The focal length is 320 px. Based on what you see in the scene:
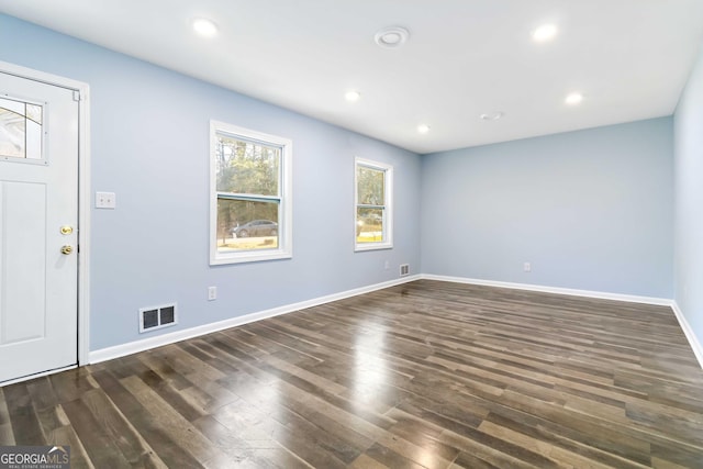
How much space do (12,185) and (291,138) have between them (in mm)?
2572

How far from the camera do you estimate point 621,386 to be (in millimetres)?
2168

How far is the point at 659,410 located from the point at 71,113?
14.5ft

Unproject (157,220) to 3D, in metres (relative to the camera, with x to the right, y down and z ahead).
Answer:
(-1.75, -0.13, 2.90)

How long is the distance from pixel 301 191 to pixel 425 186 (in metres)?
3.24

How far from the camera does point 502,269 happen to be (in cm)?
567

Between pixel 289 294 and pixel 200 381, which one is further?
pixel 289 294

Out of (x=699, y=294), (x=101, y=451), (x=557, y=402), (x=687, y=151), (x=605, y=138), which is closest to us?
(x=101, y=451)

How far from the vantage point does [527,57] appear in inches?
109

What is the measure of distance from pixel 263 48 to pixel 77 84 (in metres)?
1.44

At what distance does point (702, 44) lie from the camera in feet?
8.37

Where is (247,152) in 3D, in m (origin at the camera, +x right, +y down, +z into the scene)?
(-1.20, -0.95, 3.71)

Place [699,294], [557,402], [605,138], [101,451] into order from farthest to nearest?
[605,138] → [699,294] → [557,402] → [101,451]

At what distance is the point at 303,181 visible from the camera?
4.22 m

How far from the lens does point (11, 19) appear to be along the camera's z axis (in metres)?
2.23

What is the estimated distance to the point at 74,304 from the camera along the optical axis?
2.47 meters

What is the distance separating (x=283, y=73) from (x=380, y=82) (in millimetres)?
966

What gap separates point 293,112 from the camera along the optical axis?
4.07 m

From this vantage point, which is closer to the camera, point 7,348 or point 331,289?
point 7,348

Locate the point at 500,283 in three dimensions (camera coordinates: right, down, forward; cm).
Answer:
(263, 87, 569)

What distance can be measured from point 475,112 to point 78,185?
422 cm

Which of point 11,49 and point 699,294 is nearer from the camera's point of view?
point 11,49

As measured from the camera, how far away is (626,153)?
15.0 ft
